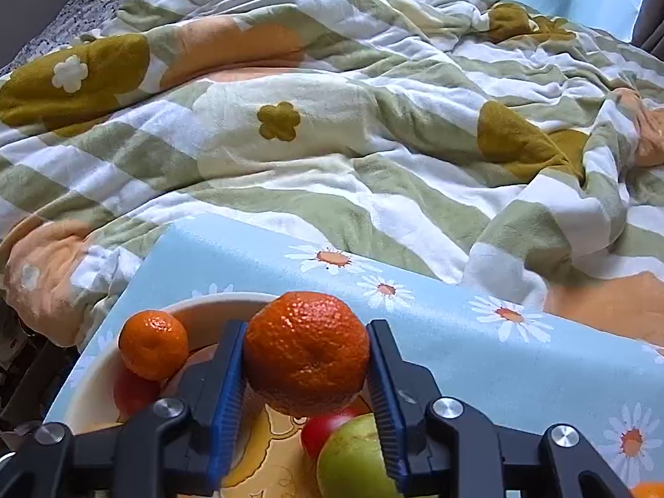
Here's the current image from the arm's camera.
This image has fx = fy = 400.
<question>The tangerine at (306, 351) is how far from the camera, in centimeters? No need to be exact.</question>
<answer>10 cm.</answer>
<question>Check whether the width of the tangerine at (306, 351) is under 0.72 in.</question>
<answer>No.</answer>
